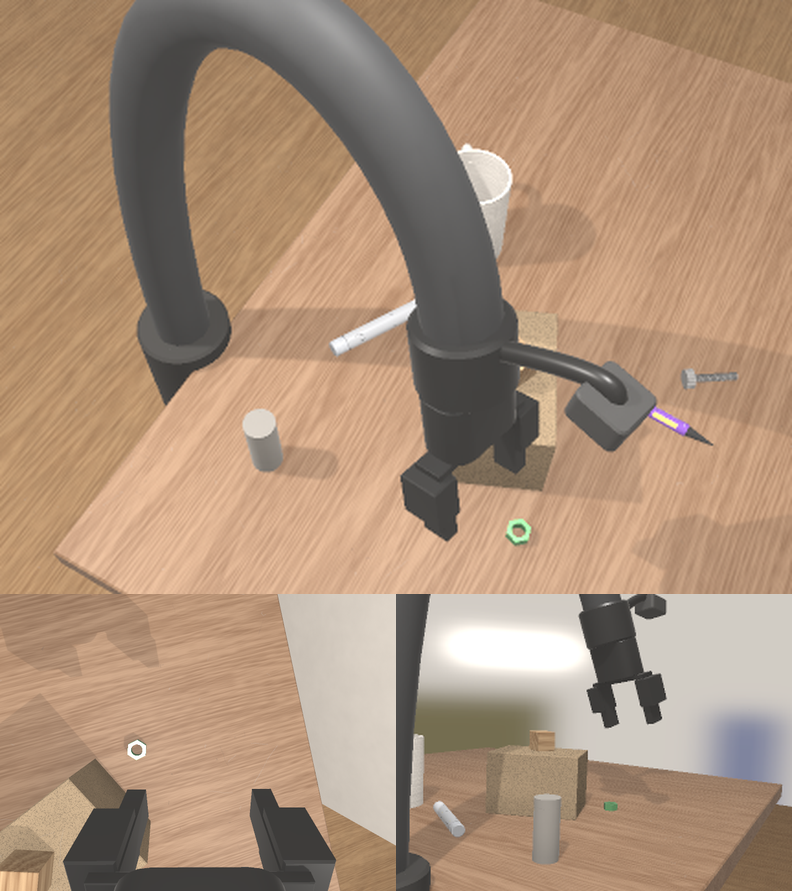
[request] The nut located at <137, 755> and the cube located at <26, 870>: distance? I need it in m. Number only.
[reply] 0.140
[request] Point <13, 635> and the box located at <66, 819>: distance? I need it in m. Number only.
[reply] 0.199
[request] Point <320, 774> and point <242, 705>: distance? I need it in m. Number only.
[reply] 0.540
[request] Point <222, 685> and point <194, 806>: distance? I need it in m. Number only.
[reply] 0.146
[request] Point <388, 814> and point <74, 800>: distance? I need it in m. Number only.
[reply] 0.591
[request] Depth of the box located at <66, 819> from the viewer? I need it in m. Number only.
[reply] 0.208
